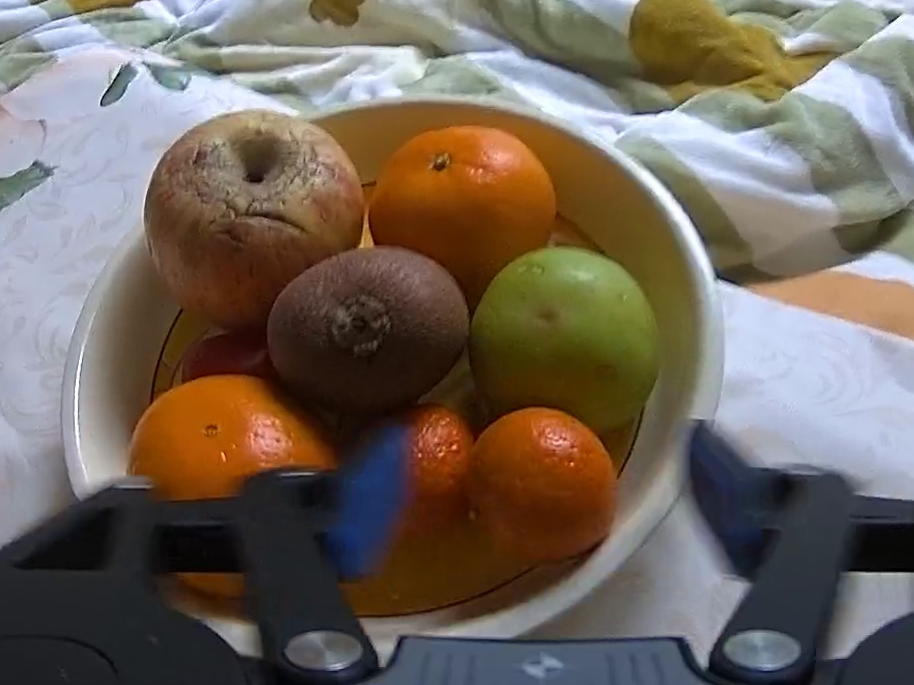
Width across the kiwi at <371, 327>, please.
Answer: 5.1 centimeters, roughly.
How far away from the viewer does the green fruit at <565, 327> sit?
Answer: Estimated at 17.8 centimeters.
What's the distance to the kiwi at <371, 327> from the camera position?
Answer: 16.8 centimeters.
